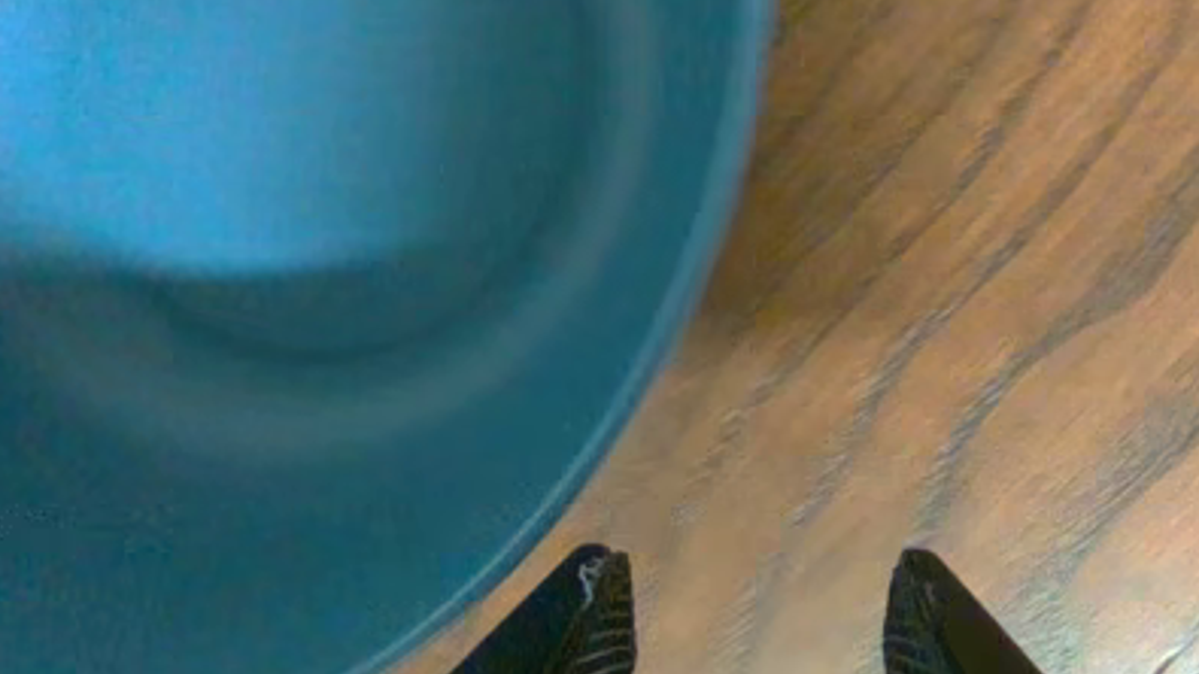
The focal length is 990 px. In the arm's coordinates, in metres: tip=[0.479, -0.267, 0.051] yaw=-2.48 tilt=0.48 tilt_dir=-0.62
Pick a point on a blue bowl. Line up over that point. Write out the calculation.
Blue bowl: pixel (165, 481)
Where the gripper would land: (801, 508)
Error right in the image ~ -0.093 m
Error up in the image ~ 0.004 m
Image right, in the arm's axes = (cos(yaw), sin(yaw)) = (cos(-2.48), sin(-2.48)) = (-0.789, -0.614)
Image up, in the arm's axes = (-sin(yaw), cos(yaw)) = (0.614, -0.789)
Move = error right * image right + error up * image up = -0.093 * (-0.789, -0.614) + 0.004 * (0.614, -0.789) = (0.076, 0.054) m
Goal = tip + move = (0.479, -0.267) + (0.076, 0.054) = (0.555, -0.213) m
Distance to move = sqrt(0.076**2 + 0.054**2) = 0.093 m
Lined up before the move (within 0.02 m)? 0.093 >= 0.02, so no
